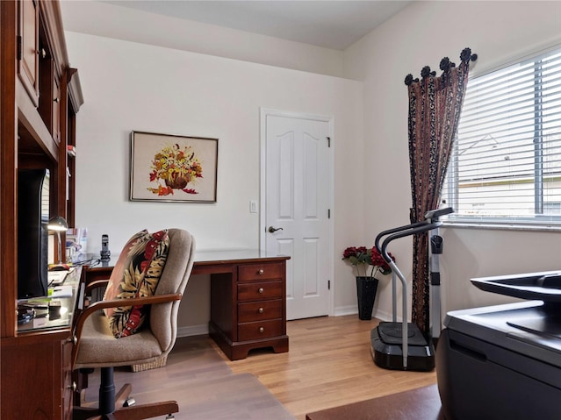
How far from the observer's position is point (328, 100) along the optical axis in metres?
4.05

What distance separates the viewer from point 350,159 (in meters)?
4.17

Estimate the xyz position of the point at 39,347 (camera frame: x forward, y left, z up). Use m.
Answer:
(1.06, 0.68, -0.39)

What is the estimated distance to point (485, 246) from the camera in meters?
2.78

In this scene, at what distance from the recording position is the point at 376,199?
401 centimetres

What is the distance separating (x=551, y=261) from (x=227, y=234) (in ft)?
8.29

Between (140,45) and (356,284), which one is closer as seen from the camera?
(140,45)

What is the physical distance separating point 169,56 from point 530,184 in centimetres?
308

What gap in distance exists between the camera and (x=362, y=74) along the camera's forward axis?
4.28 meters

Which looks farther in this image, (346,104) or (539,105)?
(346,104)

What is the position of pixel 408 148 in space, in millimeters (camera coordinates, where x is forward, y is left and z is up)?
(3553, -1218, 584)

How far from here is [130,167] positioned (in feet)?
10.5

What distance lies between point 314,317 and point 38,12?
3.39 metres

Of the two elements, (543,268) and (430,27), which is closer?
(543,268)

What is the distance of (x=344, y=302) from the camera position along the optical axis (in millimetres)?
4097

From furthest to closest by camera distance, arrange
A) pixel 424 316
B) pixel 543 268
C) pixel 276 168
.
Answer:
pixel 276 168, pixel 424 316, pixel 543 268

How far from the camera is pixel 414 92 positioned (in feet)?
11.2

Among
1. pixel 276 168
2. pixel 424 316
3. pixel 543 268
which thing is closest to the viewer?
pixel 543 268

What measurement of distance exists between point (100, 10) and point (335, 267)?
3452mm

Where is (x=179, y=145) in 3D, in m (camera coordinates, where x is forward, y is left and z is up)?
(3.37, 0.91, 0.58)

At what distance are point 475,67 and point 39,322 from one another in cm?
325

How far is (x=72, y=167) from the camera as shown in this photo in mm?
2957

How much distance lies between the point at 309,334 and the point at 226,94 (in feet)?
7.86
